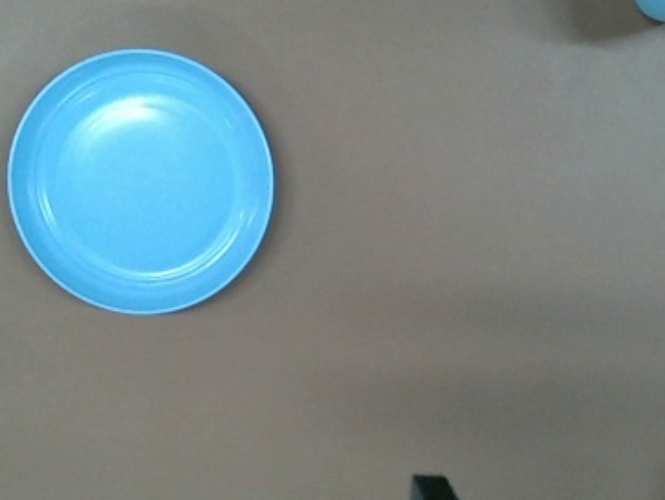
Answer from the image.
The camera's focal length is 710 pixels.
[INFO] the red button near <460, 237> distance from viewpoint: red button not visible
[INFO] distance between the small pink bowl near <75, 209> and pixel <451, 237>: no small pink bowl in view
